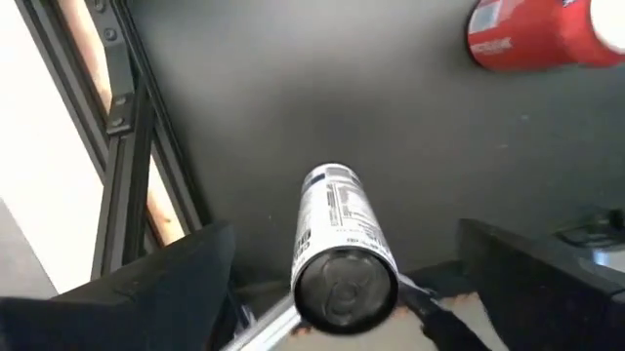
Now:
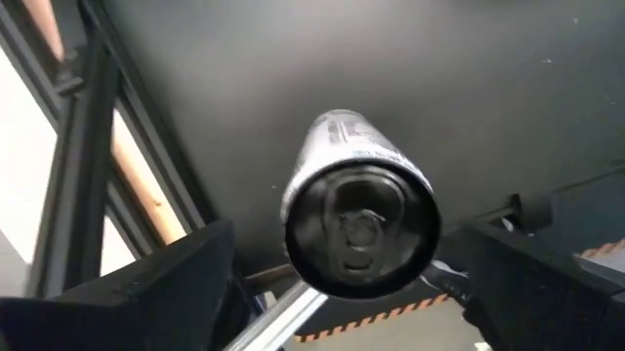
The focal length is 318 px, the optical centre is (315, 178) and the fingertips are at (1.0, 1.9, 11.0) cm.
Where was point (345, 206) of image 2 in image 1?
[336, 274]
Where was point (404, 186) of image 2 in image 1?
[377, 265]
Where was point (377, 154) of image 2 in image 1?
[362, 243]
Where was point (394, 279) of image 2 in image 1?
[364, 323]
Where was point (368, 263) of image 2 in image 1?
[348, 312]
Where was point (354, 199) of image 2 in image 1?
[343, 270]
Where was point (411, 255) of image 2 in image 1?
[378, 308]
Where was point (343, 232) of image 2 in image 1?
[333, 290]
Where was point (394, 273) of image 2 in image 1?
[365, 319]
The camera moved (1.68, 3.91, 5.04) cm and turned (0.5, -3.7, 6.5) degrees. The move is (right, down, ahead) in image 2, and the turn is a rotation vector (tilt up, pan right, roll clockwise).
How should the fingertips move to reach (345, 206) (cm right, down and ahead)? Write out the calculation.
Match in image 1: (336, 274)
Lens distortion: small
Corrected for the turn = (336, 274) rotated by (-0.5, 3.7, -6.5) degrees = (368, 274)
Parallax in y = 274 - 206 = 68 px
Pixels from centre = 274 - 178 = 96 px
Depth = (focal length × move down - pixels from centre × move ahead) / parallax = (318 × 3.91 - 96 × 5.04) / 68 = (1243.38 - 483.84) / 68 = 759.54 / 68 = 11.2 cm
Right of the camera = (x - centre x) × depth / focal length = (345 - 315) × 11.2 / 318 = 1.1 cm
Down from the camera = (y - centre y) × depth / focal length = (206 - 178) × 11.2 / 318 = 1.0 cm
From the fingertips = (right, down, depth) - fingertips = (1.1, 1.0, 11.2) - (1.0, 1.9, 11.0) = (0.1, -0.9, 0.2) cm
Between the fingers? yes
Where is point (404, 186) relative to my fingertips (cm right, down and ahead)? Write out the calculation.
Match in image 1: (377, 265)
Lens distortion: small
Corrected for the turn = (377, 265) rotated by (-0.5, 3.7, -6.5) degrees = (409, 260)
Parallax in y = 260 - 186 = 74 px
Pixels from centre = 260 - 178 = 82 px
Depth = (focal length × move down - pixels from centre × move ahead) / parallax = (318 × 3.91 - 82 × 5.04) / 74 = (1243.38 - 413.28) / 74 = 830.1 / 74 = 11.2 cm
Right of the camera = (x - centre x) × depth / focal length = (404 - 315) × 11.2 / 318 = 3.1 cm
Down from the camera = (y - centre y) × depth / focal length = (186 - 178) × 11.2 / 318 = 0.3 cm
From the fingertips = (right, down, depth) - fingertips = (3.1, 0.3, 11.2) - (1.0, 1.9, 11.0) = (2.1, -1.6, 0.2) cm
Between the fingers? maybe
